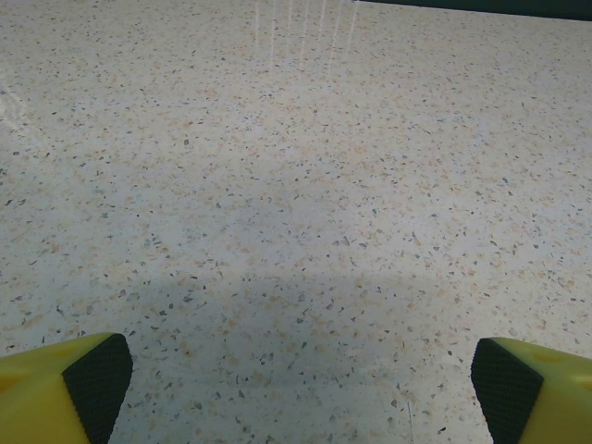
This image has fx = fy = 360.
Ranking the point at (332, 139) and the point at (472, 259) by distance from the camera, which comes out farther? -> point at (332, 139)
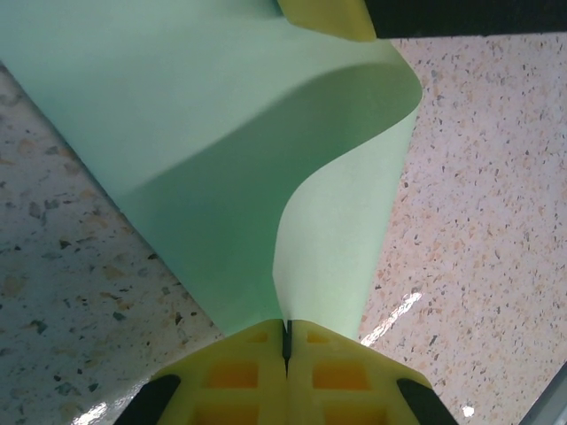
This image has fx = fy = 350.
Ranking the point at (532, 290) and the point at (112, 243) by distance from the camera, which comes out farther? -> point at (532, 290)
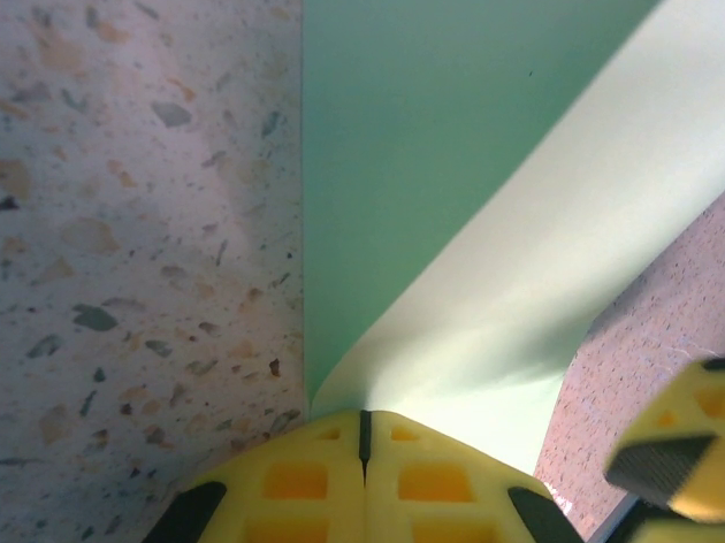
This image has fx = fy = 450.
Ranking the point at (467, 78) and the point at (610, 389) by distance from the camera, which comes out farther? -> point at (610, 389)
